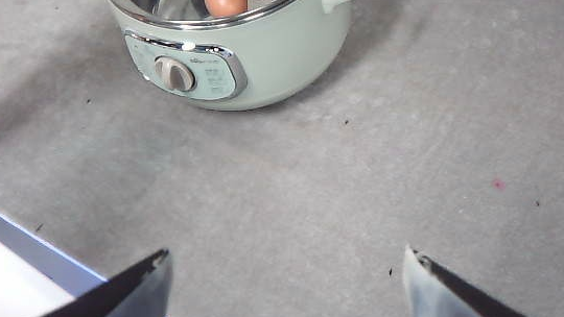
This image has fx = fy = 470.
Based on this camera view, which vertical direction (up or down) moves the gripper toward the pot @ (248, 57)?
=> Up
which way from the knob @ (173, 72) are the jaws in the image, right or left?
=> Right
Is the end effector's horizontal position to the left of the pot @ (248, 57)?
=> No
